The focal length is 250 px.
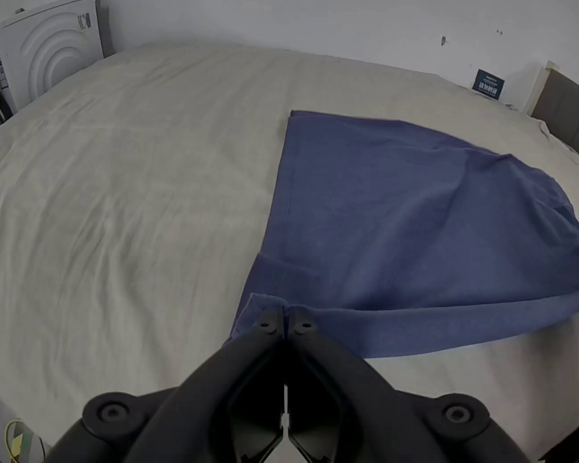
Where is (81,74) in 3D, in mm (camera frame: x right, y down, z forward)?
(-738, -524, 556)

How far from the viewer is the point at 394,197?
11.17 inches

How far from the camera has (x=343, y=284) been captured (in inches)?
8.36

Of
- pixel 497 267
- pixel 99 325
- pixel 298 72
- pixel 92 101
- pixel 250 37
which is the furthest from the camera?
pixel 250 37

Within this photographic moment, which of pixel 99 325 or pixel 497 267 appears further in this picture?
pixel 497 267

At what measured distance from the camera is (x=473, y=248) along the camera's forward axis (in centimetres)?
24.9

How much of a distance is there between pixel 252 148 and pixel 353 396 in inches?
12.92

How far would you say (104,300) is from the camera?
0.615 feet

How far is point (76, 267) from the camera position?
0.653 ft

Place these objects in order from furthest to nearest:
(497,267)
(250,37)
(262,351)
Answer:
(250,37), (497,267), (262,351)

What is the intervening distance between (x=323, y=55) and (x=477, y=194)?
0.77 metres

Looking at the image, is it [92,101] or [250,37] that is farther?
[250,37]

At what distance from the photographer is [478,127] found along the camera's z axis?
502 mm

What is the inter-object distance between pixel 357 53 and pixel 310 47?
7.89 inches

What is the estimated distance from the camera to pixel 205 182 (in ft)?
0.95

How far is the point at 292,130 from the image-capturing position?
14.07 inches

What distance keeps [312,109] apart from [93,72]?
789mm

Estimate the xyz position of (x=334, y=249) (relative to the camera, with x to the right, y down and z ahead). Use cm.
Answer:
(4.3, 1.7, 23.8)

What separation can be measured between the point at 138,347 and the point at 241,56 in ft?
2.67

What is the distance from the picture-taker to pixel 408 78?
702mm

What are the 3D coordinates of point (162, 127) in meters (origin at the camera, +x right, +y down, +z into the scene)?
(-0.210, -0.166, 0.353)

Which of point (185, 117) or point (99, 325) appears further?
point (185, 117)

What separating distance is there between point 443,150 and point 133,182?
0.47 metres
